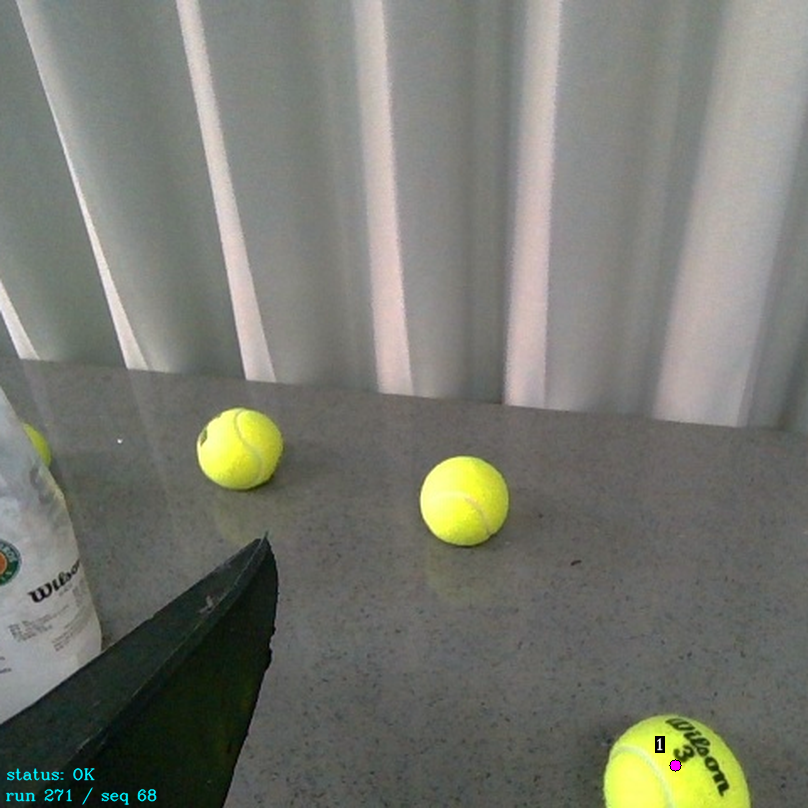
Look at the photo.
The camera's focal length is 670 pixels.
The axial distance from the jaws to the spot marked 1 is 10 centimetres.
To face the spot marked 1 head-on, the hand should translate 7 centimetres right and 21 centimetres down.
